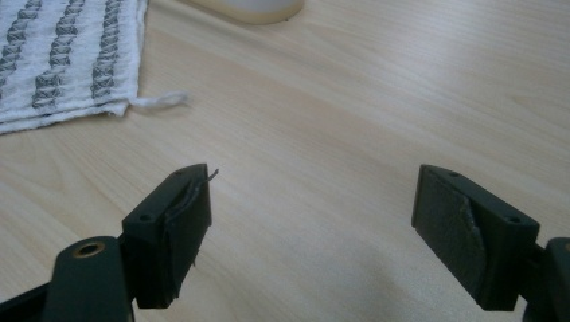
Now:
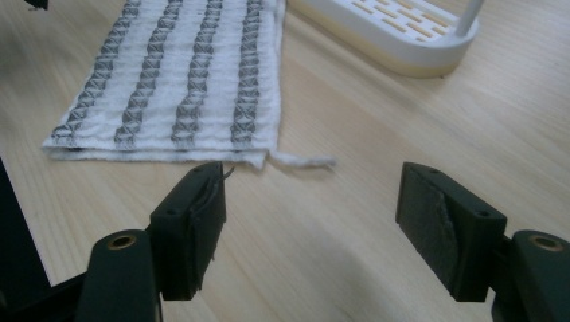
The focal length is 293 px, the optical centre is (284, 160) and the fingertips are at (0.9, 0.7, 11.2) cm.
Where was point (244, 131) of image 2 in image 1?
[104, 87]
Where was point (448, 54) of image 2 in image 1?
out of view
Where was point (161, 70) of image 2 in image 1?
[23, 53]
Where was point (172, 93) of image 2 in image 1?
[34, 70]
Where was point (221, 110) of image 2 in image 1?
[81, 75]
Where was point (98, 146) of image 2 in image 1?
out of view
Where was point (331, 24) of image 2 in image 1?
out of view
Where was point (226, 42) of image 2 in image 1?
[89, 22]
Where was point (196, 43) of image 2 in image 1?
[59, 26]
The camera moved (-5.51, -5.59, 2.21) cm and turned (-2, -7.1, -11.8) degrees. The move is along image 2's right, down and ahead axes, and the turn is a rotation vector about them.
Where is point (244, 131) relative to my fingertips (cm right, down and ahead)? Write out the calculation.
Same point in image 1: (104, 87)
Lens distortion: small
Without the rotation = (104, 87) rotated by (2, 7.1, 11.8) degrees = (167, 51)
Parallax in y = 51 - 131 = -80 px
Pixels from centre = 51 - 160 = -109 px
Depth = (focal length · move down - pixels from centre · move ahead) / parallax = (293 · (-5.59) - (-109) · 2.21) / (-80) = (-1637.87 - (-240.89)) / (-80) = -1396.98 / (-80) = 17.5 cm
Right of the camera = (x - centre x) · depth / focal length = (244 - 284) · 17.5 / 293 = -2.4 cm
Down from the camera = (y - centre y) · depth / focal length = (131 - 160) · 17.5 / 293 = -1.7 cm
Offset = (right, down, depth) - fingertips = (-2.4, -1.7, 17.5) - (0.9, 0.7, 11.2) = (-3.3, -2.4, 6.3) cm
If I closed now, would that point be between the fingertips? no
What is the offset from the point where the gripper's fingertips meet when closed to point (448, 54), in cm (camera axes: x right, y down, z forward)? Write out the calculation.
Same point in image 1: out of view, so can't triangulate
Estimated depth ≈ 18.5 cm
Right of the camera = (x - centre x) · depth / focal length = (448 - 284) · 18.5 / 293 = 10.4 cm
Down from the camera = (y - centre y) · depth / focal length = (54 - 160) · 18.5 / 293 = -6.7 cm
Offset = (right, down, depth) - fingertips = (10.4, -6.7, 18.5) - (0.9, 0.7, 11.2) = (9.5, -7.4, 7.3) cm
If I closed now, would that point be between the fingertips? no
